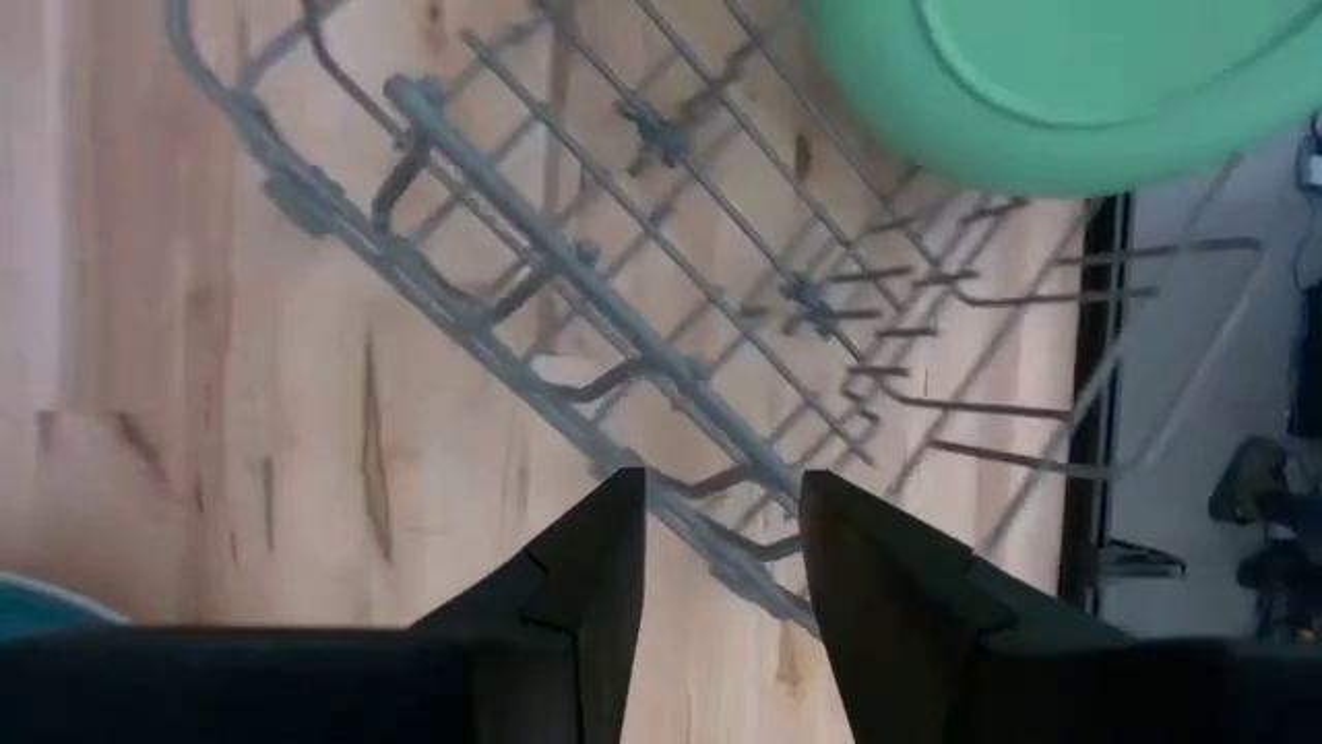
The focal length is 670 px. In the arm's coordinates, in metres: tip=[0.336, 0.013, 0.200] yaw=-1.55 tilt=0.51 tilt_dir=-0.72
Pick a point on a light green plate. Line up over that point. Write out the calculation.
Light green plate: at (1044, 96)
Spot straight below the gripper: (527, 422)
Offset right in the picture: about 0.184 m
Offset up in the picture: about 0.131 m
Picture right, in the arm's axes = (cos(yaw), sin(yaw)) = (cos(-1.55), sin(-1.55)) = (0.021, -1.000)
Picture up, in the arm's axes = (-sin(yaw), cos(yaw)) = (1.000, 0.021)
Move = offset right * picture right + offset up * picture up = 0.184 * (0.021, -1.000) + 0.131 * (1.000, 0.021) = (0.135, -0.181) m
Target = tip + move = (0.336, 0.013) + (0.135, -0.181) = (0.471, -0.168) m
Distance to move = sqrt(0.135^2 + (-0.181)^2) = 0.226 m
Lined up before the move (within 0.02 m)? 0.226 >= 0.02, so no
